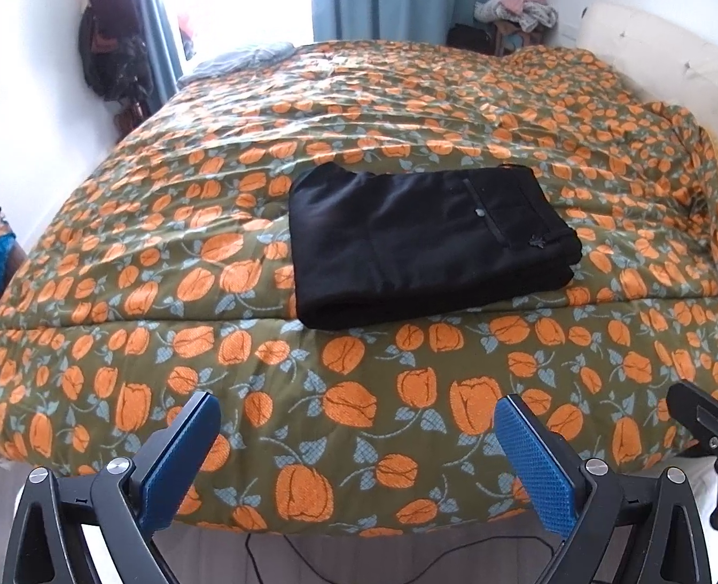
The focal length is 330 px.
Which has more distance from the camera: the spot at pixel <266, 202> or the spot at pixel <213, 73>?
The spot at pixel <213, 73>
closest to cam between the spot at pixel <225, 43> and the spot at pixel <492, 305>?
The spot at pixel <492, 305>
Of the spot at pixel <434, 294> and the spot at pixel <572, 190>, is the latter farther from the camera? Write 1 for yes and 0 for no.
1
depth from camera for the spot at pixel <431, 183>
38.8 centimetres
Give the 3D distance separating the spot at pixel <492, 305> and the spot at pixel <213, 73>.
134.8 centimetres
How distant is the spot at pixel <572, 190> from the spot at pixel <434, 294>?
39.4 centimetres
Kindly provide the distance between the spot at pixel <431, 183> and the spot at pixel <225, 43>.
301.9 centimetres
